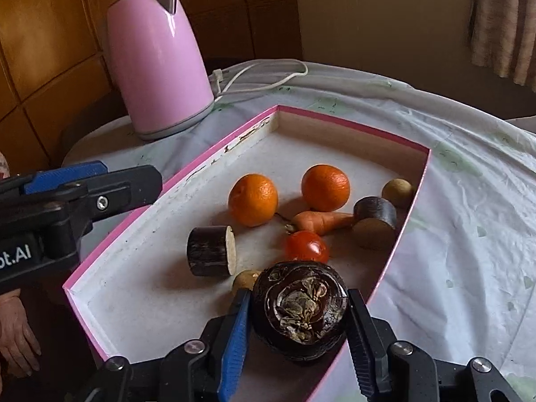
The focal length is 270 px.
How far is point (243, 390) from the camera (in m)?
0.14
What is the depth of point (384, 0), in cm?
94.4
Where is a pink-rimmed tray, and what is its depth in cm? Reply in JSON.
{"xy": [137, 301], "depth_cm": 17.6}
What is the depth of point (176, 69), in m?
0.32
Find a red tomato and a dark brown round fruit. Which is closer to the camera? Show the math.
Red tomato: at (305, 245), depth ≈ 17.6 cm
Dark brown round fruit: at (300, 299), depth ≈ 10.4 cm
Comparison: 10.4 < 17.6
Answer: dark brown round fruit
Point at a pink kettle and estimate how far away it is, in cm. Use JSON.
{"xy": [157, 62], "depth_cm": 29.3}
